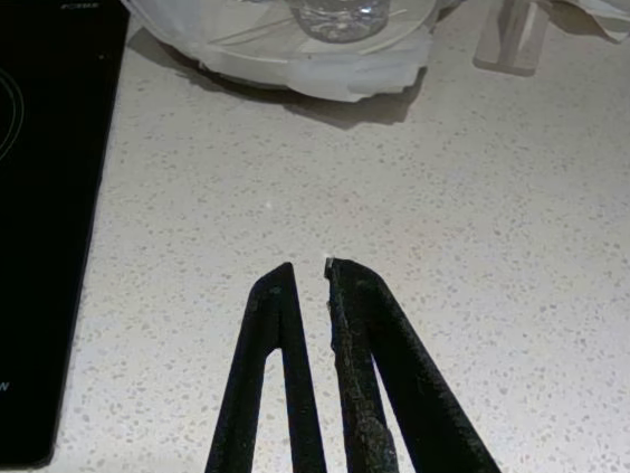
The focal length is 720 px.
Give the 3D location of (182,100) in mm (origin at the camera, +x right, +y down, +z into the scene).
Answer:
(-95, -96, 520)

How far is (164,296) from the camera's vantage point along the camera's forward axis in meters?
0.398

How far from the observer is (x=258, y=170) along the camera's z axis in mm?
471

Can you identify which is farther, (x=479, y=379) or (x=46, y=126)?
(x=46, y=126)

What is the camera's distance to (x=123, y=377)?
36.1cm

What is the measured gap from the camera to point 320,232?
1.425 feet

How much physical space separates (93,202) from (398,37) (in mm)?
239

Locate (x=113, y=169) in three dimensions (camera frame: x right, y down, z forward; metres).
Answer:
(-0.133, -0.043, 0.470)

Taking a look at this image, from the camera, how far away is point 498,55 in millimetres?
556

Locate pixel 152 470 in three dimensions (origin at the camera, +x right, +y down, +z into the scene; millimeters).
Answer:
(-77, 110, 326)

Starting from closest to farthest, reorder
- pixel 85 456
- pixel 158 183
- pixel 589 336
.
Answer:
pixel 85 456 → pixel 589 336 → pixel 158 183

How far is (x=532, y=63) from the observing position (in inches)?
21.67

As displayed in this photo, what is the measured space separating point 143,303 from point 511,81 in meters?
0.314

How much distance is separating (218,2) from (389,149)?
17.6 cm

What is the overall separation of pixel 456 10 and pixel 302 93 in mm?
185

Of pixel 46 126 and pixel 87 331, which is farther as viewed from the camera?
pixel 46 126

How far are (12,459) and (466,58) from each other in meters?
0.419

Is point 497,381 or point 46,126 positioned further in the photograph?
point 46,126

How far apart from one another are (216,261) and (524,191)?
0.198 metres

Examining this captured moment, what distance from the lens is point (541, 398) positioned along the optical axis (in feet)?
1.181

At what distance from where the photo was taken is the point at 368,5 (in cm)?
50.6

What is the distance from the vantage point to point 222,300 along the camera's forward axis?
0.397 metres

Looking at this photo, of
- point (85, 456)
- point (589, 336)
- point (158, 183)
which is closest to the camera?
point (85, 456)
